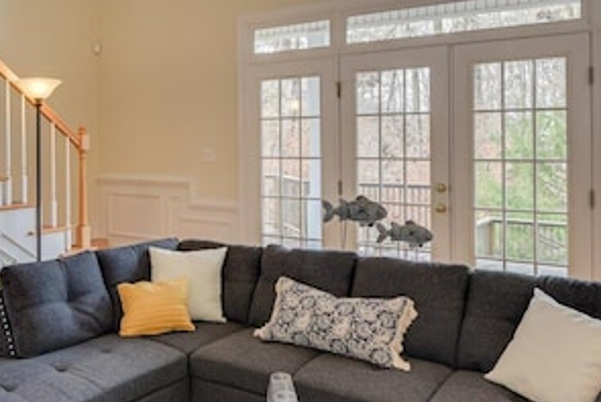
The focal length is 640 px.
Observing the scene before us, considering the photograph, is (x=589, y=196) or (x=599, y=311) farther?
(x=589, y=196)

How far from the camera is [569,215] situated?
4.40 m

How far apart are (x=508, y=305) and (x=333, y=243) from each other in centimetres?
234

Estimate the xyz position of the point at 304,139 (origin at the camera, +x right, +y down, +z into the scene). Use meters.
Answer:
(0.02, -0.52, 5.36)

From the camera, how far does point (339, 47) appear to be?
5085 millimetres

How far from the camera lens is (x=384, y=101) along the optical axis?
4989 millimetres

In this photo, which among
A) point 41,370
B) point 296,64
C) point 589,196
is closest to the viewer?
point 41,370

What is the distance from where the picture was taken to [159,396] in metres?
2.99

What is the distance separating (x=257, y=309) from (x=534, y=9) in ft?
8.88

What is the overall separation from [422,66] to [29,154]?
11.4 feet

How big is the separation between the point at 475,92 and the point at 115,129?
3.55 meters

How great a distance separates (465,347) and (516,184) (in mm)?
1825

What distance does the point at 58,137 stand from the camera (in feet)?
18.3

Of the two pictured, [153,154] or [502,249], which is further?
[153,154]

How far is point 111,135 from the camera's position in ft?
20.9

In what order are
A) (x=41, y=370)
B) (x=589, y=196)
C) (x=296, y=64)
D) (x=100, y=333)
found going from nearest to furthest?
(x=41, y=370) → (x=100, y=333) → (x=589, y=196) → (x=296, y=64)

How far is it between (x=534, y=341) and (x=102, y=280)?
215cm

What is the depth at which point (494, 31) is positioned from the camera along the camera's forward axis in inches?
176

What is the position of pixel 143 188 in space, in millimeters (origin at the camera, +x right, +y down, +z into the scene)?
(-1551, -125, 6170)

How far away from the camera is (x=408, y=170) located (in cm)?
494

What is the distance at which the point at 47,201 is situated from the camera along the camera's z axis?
5306mm

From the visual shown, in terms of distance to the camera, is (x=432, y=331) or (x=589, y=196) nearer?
(x=432, y=331)

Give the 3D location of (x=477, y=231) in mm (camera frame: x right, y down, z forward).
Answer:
(1209, 189, 4729)
